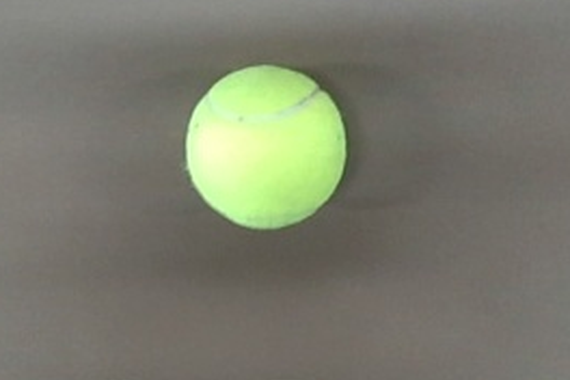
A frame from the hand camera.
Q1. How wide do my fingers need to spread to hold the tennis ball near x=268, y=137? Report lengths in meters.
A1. 0.064 m

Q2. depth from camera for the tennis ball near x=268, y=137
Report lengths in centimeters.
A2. 32.5 cm

